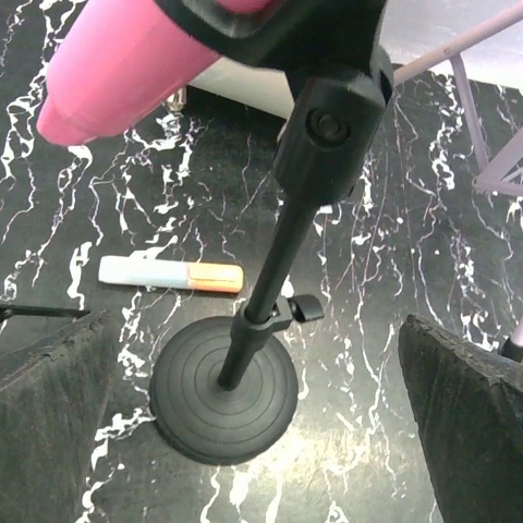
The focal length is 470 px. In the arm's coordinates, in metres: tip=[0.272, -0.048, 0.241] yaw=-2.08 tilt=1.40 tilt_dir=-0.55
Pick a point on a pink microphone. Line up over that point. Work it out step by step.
Pink microphone: pixel (128, 59)
Spot straight below the gripper: (199, 440)
Error right in the picture ~ -0.044 m
Error up in the picture ~ 0.045 m
Picture right, in the arm's axes = (cos(yaw), sin(yaw)) = (cos(-2.08), sin(-2.08)) = (-0.487, -0.873)
Picture up, in the arm's axes = (-sin(yaw), cos(yaw)) = (0.873, -0.487)
Move = error right * picture right + error up * picture up = -0.044 * (-0.487, -0.873) + 0.045 * (0.873, -0.487) = (0.061, 0.016) m
Goal = tip + move = (0.272, -0.048) + (0.061, 0.016) = (0.333, -0.032) m
Length of the move = sqrt(0.061**2 + 0.016**2) = 0.063 m
Lined up before the move (within 0.02 m)? 0.063 >= 0.02, so no
